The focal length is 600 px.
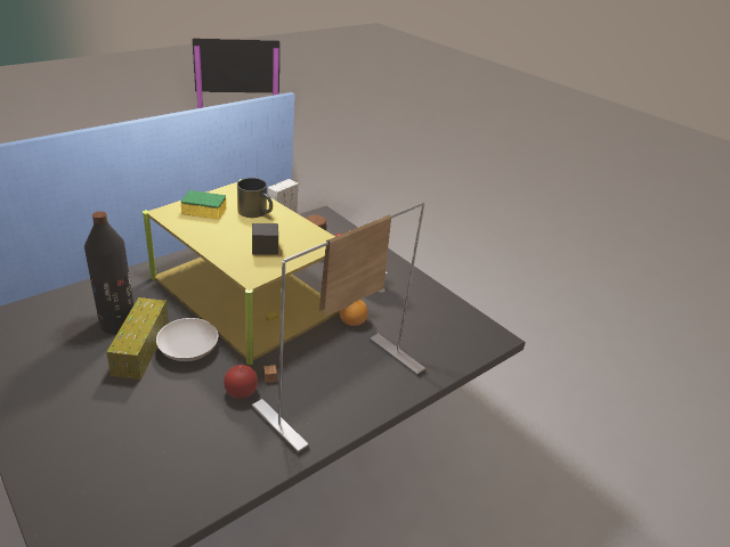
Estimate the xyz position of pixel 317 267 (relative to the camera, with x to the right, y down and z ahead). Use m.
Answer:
(-0.140, -0.018, 1.763)

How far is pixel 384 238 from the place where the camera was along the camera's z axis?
1.19 meters

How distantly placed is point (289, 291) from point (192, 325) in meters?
0.29

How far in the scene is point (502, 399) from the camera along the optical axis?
7.400 ft

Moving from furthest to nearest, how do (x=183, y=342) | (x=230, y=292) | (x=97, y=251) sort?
(x=230, y=292), (x=183, y=342), (x=97, y=251)

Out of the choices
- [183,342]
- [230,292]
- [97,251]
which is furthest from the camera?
[230,292]

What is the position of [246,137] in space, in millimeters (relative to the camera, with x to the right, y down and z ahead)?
(-397, -458, 1998)

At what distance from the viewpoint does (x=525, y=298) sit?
2.81 meters

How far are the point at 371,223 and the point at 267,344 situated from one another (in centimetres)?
47.6

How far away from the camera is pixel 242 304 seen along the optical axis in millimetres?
1566

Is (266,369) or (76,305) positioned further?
(76,305)

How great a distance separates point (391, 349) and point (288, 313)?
0.29 metres

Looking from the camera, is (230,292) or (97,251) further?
(230,292)

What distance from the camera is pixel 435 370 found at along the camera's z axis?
1452 millimetres

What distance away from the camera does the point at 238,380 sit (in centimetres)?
127.1

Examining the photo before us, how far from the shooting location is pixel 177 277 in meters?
1.64

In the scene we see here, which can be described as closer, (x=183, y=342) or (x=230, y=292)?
(x=183, y=342)

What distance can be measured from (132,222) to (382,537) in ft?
4.01

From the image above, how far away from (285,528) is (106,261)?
937mm

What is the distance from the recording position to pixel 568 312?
2746mm

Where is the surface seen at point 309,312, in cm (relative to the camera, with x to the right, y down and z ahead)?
(-14.5, 10.3, 156.8)

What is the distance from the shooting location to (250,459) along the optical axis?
1182mm

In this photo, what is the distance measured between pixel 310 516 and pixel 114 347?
2.721 feet
